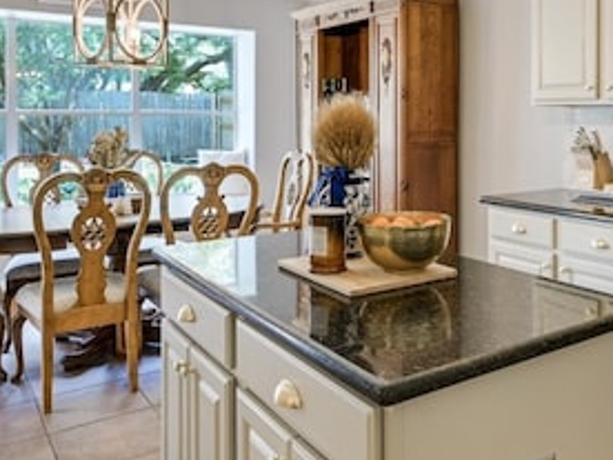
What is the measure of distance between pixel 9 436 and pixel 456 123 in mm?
3046

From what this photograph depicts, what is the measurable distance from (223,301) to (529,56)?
2.87m

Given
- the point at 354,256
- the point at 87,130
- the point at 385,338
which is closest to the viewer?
the point at 385,338

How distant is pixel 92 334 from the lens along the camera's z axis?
13.8 ft

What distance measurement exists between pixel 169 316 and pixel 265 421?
28.9 inches

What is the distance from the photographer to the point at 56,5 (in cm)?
535

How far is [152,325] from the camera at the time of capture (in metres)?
4.41

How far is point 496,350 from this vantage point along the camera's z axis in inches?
46.2

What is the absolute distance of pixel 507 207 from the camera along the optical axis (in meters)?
3.19

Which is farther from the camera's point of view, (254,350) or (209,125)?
(209,125)

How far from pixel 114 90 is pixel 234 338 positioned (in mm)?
4768

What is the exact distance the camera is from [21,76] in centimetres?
560

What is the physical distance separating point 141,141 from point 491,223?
383 centimetres

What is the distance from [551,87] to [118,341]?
2889 millimetres

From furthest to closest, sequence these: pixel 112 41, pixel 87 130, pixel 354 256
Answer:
pixel 87 130
pixel 112 41
pixel 354 256

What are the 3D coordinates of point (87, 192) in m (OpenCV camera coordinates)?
(-1.01, -0.21, 3.30)

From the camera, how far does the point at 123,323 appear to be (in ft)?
12.0

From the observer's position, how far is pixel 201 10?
5902 millimetres

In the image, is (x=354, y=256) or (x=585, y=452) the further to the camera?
(x=354, y=256)

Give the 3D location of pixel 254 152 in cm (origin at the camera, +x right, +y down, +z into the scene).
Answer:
(-48, -80, 645)

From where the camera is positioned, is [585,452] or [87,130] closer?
[585,452]

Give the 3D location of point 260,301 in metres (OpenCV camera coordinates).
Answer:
(-0.09, 0.15, 1.59)

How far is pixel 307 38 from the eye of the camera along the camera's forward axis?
520 cm
